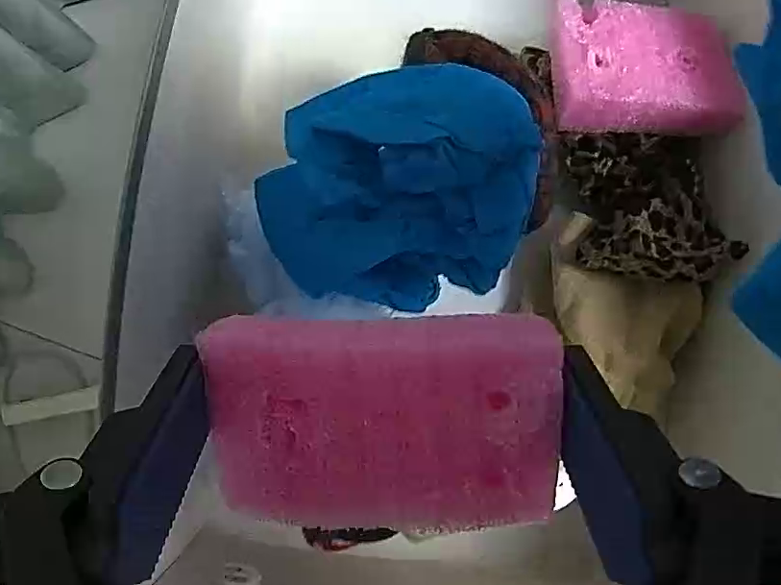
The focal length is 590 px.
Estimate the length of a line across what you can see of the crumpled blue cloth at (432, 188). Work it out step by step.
Physical span ≈ 7.8 cm
Opposite edges: (274, 168), (533, 202)
Span in pixels = √((533 - 274)² + (202 - 168)²) = 261 px
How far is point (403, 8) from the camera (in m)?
0.260
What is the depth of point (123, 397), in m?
0.147
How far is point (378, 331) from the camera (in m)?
0.109
